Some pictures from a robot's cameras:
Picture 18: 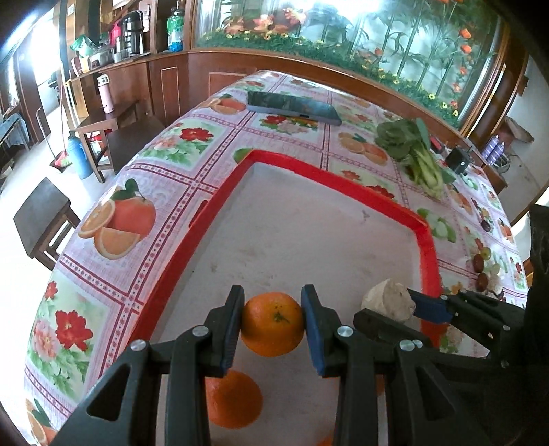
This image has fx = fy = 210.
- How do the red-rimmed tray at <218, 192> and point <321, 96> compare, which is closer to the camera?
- The red-rimmed tray at <218, 192>.
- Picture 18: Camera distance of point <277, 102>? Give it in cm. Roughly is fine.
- Roughly 30cm.
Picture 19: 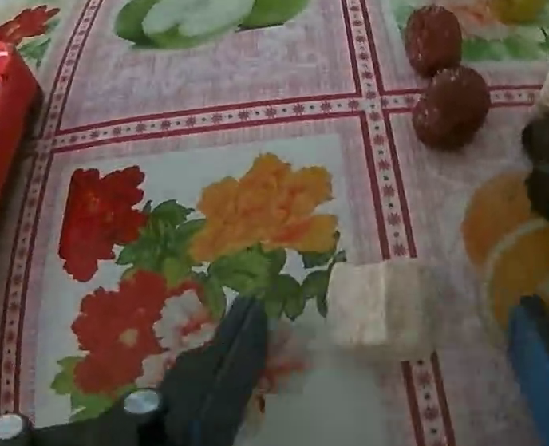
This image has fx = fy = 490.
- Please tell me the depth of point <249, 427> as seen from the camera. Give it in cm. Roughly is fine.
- Roughly 12cm.
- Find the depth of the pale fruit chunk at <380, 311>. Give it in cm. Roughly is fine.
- Roughly 11cm.
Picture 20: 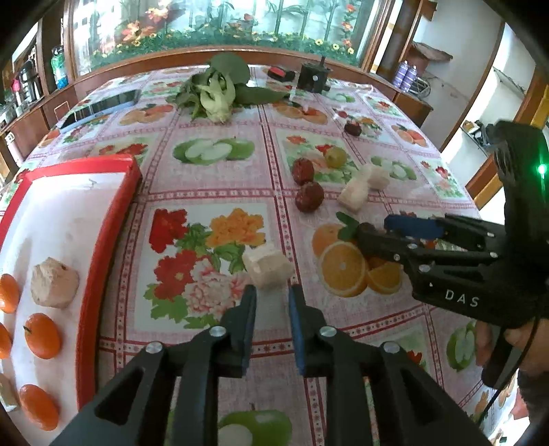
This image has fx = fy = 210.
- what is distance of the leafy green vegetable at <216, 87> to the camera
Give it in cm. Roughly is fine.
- Roughly 22cm.
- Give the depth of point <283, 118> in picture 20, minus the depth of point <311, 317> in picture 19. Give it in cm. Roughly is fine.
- 13cm.
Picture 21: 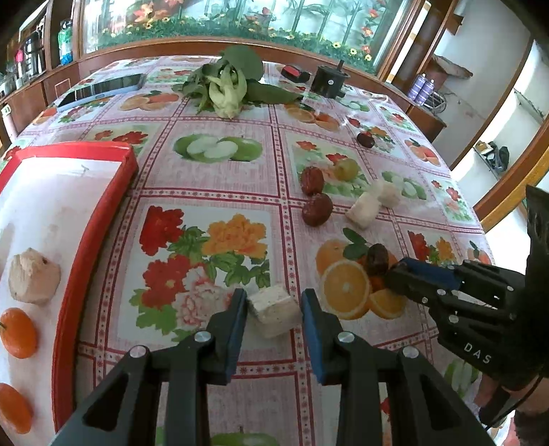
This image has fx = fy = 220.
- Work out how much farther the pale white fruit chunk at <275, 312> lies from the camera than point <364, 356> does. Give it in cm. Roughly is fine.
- Roughly 4cm.
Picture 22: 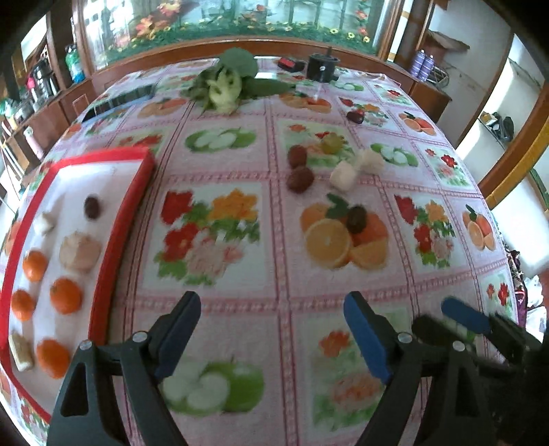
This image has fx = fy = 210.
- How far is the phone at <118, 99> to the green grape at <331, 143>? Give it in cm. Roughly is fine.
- Roughly 42cm.
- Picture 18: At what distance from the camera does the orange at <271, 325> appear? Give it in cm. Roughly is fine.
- Roughly 9cm.
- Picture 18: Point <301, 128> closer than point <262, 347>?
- No.
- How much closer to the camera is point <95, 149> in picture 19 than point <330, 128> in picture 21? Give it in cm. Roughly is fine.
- 12cm.
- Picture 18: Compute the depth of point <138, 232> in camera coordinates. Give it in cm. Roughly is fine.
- Roughly 15cm.
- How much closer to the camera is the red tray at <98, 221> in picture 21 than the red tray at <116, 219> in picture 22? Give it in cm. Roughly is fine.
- 3cm.
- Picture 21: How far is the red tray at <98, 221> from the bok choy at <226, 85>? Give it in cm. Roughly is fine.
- Roughly 21cm.
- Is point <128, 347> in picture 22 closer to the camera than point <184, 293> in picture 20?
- Yes.
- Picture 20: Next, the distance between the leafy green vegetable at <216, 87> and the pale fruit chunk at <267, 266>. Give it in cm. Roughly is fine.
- Roughly 25cm.
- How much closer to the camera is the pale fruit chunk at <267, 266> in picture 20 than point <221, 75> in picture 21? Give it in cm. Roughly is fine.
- 11cm.
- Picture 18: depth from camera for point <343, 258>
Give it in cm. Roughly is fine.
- Roughly 17cm.
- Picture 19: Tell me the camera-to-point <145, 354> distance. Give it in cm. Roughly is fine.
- Roughly 13cm.
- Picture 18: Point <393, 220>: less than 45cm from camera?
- Yes.
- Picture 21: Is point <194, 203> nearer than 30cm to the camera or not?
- Yes.
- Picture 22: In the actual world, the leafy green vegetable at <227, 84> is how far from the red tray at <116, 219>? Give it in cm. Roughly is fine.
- Roughly 24cm.
